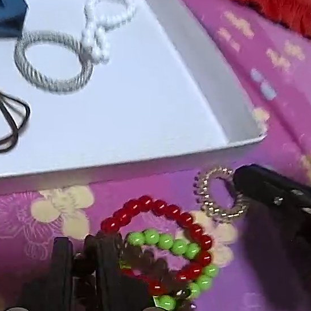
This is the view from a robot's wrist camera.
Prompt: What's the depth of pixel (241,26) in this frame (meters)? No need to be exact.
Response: I'd estimate 0.40 m.

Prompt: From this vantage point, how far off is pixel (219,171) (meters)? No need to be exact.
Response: Around 0.25 m.

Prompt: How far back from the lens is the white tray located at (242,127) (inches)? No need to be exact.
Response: Around 10 in.

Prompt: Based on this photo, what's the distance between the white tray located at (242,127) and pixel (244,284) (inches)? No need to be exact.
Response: I get 4 in.

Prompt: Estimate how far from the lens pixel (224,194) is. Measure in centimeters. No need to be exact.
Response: Its depth is about 24 cm.

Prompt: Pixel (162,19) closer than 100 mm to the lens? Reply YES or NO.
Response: NO

